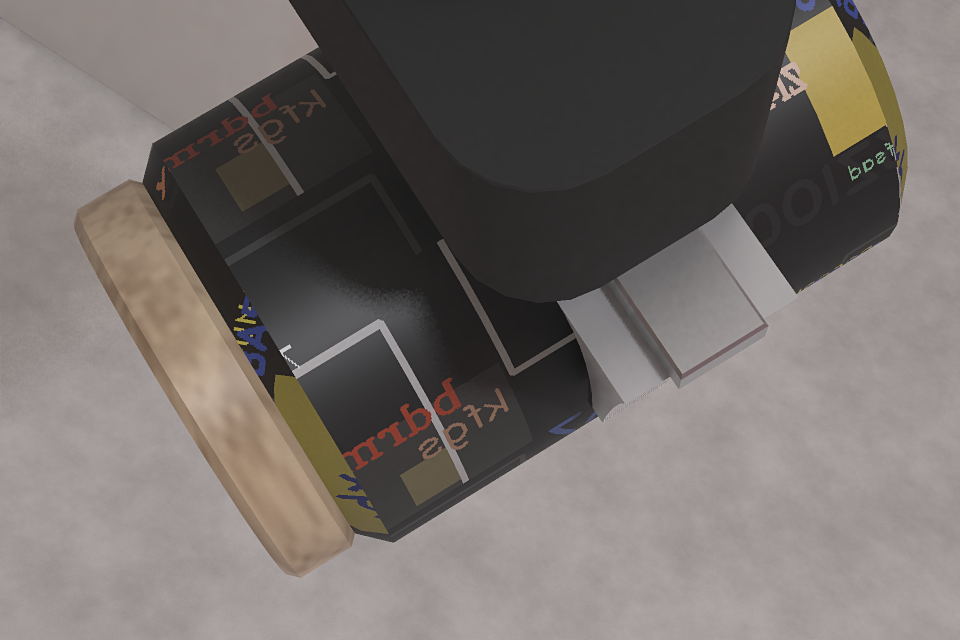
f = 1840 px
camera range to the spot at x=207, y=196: 0.314 metres
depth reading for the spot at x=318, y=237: 0.308 metres
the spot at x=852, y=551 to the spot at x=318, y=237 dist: 1.495 metres
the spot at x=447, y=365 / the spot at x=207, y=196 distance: 0.050 metres
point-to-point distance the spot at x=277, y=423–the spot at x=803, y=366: 1.605 metres
